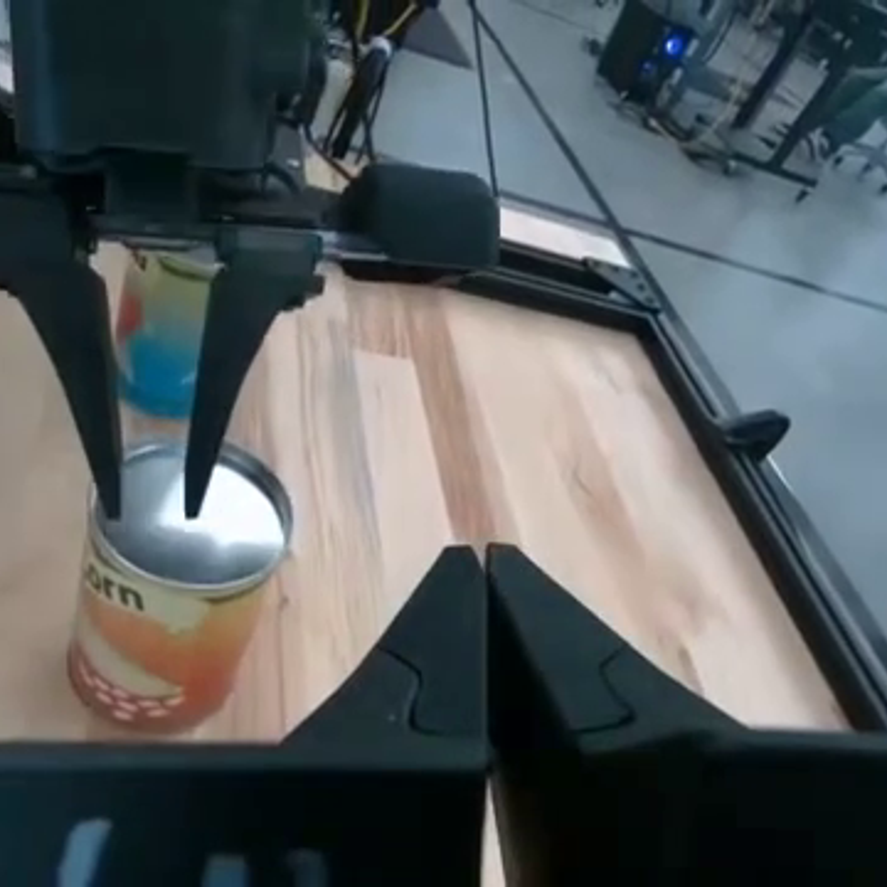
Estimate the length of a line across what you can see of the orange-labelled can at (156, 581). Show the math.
Actual size ~ 5.7 cm
Endpoints: (83, 565), (258, 604)
Size in the image = sqrt((258 - 83)**2 + (604 - 565)**2) = 179 px
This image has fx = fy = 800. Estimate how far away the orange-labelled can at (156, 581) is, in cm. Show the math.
Depth = focal length * actual size / size in the image = 800 * 5.7 / 179 = 25.5 cm
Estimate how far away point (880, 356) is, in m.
3.216
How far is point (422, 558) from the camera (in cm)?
41.7
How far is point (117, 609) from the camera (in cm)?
25.6
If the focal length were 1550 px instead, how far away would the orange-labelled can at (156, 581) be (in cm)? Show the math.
Depth = focal length * actual size / size in the image = 1550 * 5.7 / 179 = 49.4 cm
